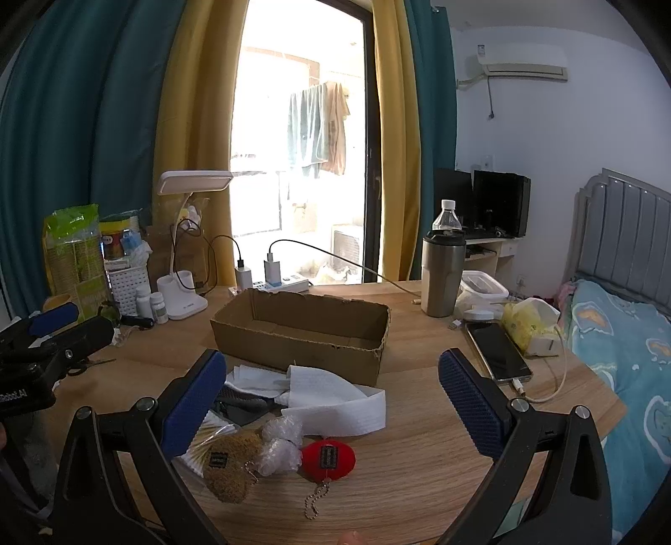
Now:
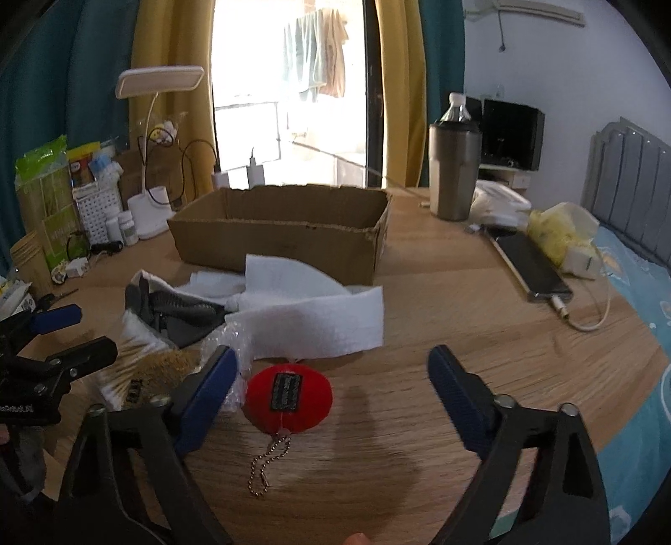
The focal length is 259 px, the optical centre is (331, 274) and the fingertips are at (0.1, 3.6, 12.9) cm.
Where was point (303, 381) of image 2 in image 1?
[338, 450]
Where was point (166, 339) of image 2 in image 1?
[228, 420]
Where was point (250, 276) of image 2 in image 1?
[293, 381]
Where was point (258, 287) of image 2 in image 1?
[299, 389]
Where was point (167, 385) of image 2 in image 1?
[249, 456]
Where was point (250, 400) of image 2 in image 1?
[304, 463]
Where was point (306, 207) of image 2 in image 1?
[322, 315]
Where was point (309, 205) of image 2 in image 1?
[324, 314]
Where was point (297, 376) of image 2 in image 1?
[334, 447]
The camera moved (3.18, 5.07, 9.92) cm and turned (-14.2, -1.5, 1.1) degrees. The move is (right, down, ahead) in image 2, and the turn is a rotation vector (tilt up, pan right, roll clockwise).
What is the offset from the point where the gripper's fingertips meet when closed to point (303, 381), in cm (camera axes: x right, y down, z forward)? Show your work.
In image 1: (338, 450)
Lens distortion: too large to triangulate
Depth by eye ~ 14.0 cm
Right of the camera ~ -1.6 cm
Down from the camera ~ 6.2 cm
From the fingertips = (right, down, depth) - fingertips = (-1.6, 6.2, 14.0) - (0.1, 3.6, 12.9) = (-1.7, 2.6, 1.1) cm
Would the fingertips close on that exact spot? no
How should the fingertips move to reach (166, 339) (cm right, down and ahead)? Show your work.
In image 1: (228, 420)
Lens distortion: too large to triangulate
Depth by eye ~ 16.9 cm
Right of the camera ~ -13.0 cm
Down from the camera ~ 5.1 cm
From the fingertips = (right, down, depth) - fingertips = (-13.0, 5.1, 16.9) - (0.1, 3.6, 12.9) = (-13.1, 1.5, 4.0) cm
Would the fingertips close on that exact spot? no
